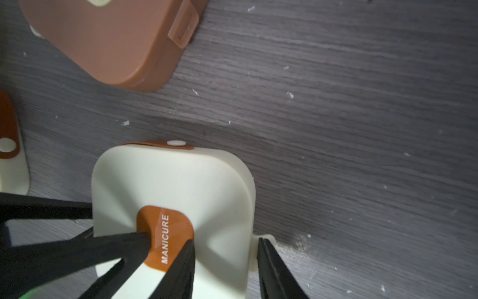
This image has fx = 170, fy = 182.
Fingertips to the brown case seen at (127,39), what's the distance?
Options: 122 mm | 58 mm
122 mm
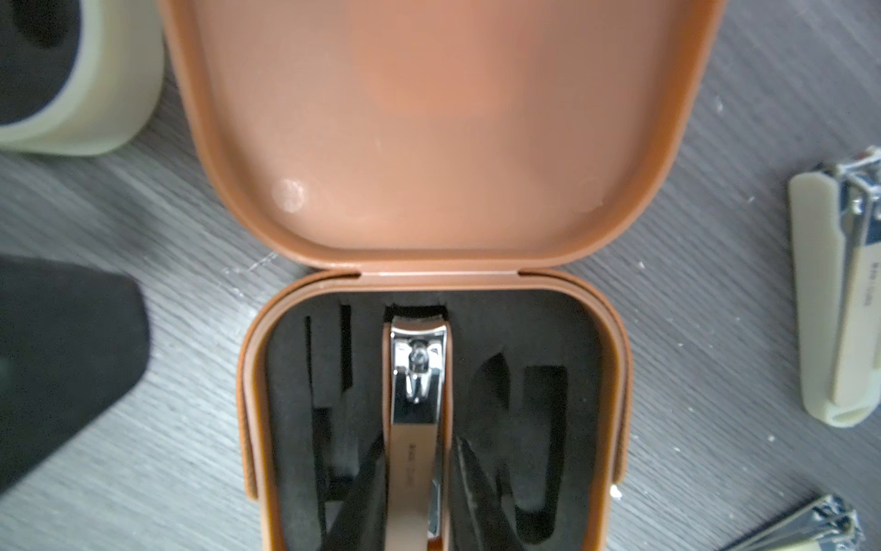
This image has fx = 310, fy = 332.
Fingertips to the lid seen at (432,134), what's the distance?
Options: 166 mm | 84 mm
84 mm
